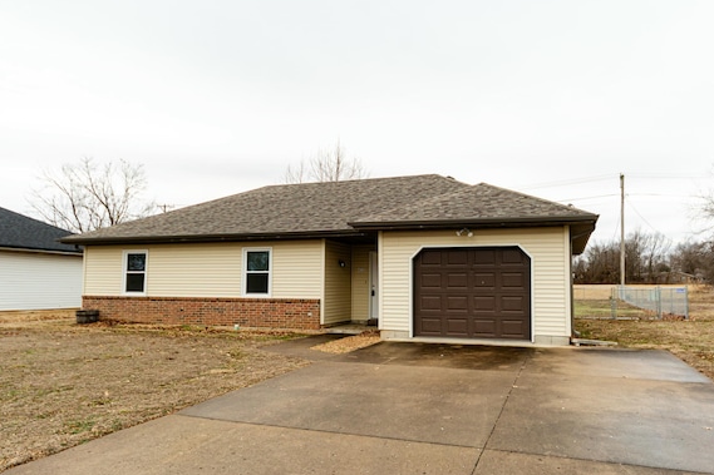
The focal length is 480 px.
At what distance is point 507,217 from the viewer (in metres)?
10.3

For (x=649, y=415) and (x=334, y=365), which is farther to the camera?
(x=334, y=365)

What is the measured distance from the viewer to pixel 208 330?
1378 centimetres

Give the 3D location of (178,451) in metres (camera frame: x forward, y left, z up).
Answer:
(4.18, 1.53, -1.84)

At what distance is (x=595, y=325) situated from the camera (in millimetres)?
16407

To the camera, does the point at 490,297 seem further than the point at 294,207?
No

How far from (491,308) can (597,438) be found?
256 inches

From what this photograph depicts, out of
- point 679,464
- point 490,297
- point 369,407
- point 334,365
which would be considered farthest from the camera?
point 490,297

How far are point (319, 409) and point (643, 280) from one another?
62264mm

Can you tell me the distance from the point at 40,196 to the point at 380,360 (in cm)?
3707

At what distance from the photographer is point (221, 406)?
5663mm

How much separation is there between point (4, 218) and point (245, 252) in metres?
14.3

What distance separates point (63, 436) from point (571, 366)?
7152 mm

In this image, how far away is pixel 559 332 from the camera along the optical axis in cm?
1038

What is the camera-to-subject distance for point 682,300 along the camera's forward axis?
62.1 feet

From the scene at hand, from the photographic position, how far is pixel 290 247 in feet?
46.2

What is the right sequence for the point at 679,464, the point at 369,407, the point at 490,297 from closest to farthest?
the point at 679,464 → the point at 369,407 → the point at 490,297

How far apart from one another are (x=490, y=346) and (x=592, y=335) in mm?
4465

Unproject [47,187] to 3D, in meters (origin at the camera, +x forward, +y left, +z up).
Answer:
(35.97, 22.94, 3.71)

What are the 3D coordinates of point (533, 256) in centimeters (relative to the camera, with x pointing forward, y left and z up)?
(1057, -387, -41)

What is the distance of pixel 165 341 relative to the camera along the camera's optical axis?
11511mm

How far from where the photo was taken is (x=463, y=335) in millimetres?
11025

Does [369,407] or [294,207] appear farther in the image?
[294,207]
